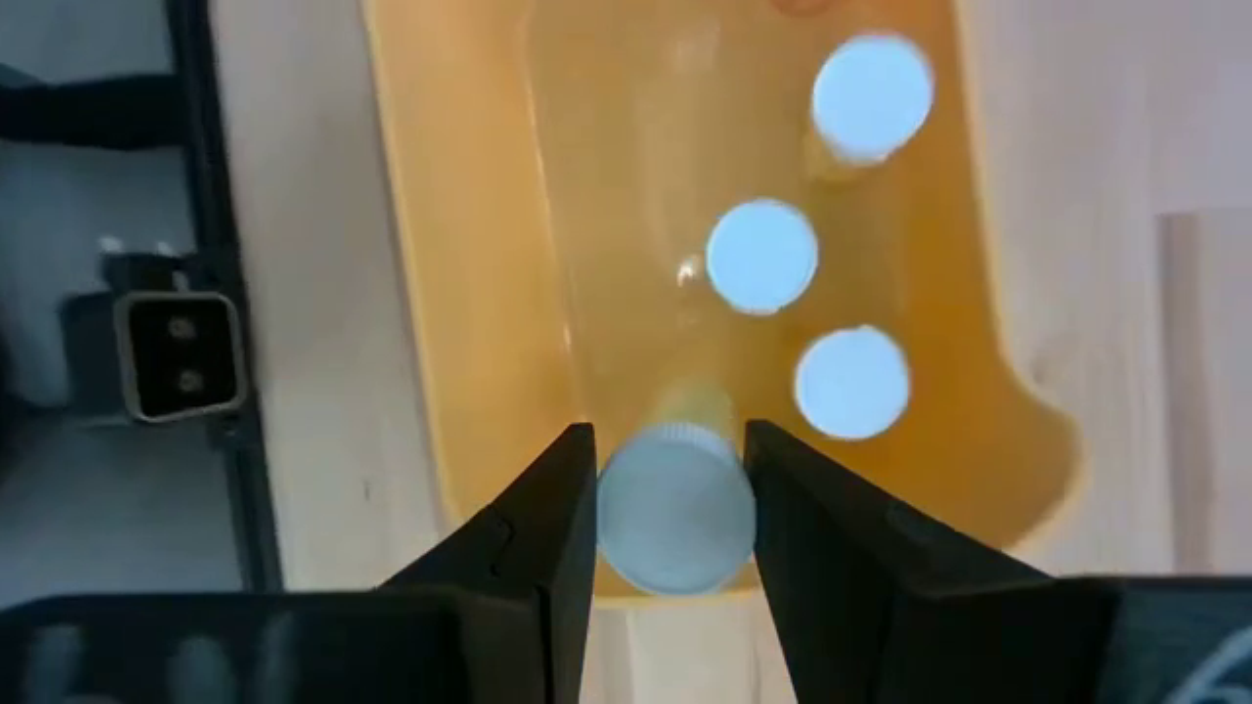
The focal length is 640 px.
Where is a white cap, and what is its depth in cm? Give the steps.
Location: (671, 513)
Endpoints: (675, 425), (675, 593)
Size in pixels = 593 − 425 = 168 px
Physical size ≈ 2.7 cm
Distance from the camera = focal length × physical size / size in pixels = 640 × 2.7 / 168 = 10.3 cm
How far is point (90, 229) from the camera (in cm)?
26.1
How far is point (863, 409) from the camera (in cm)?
15.0
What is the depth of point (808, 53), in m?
0.204
